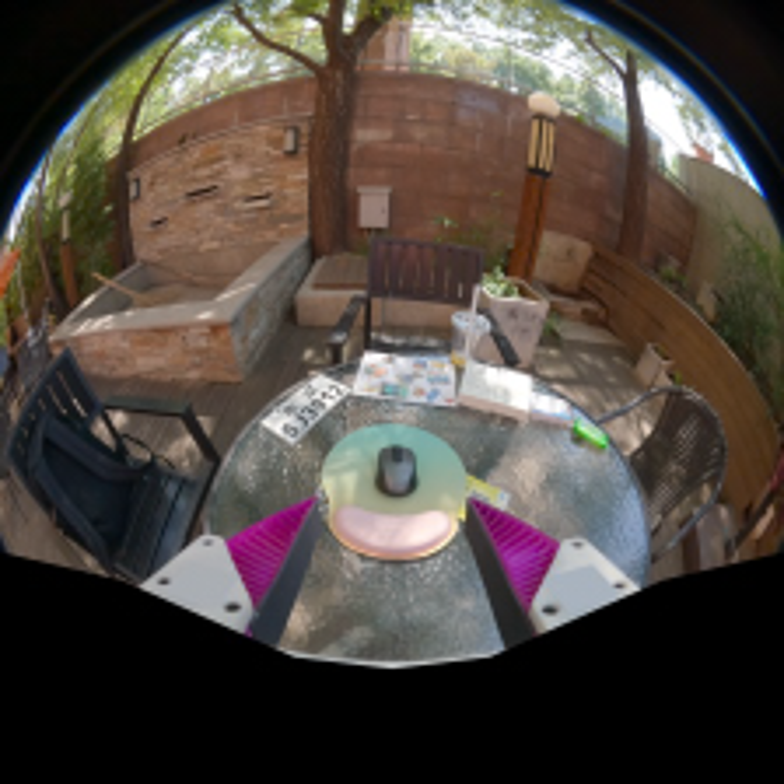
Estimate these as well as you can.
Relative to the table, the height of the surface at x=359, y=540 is 2 centimetres.
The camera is 41 centimetres above the table.
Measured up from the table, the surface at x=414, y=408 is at 0 centimetres.
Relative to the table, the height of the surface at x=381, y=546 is 2 centimetres.
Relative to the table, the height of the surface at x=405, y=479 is 3 centimetres.
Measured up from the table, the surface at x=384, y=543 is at 2 centimetres.
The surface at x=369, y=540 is 2 centimetres above the table.
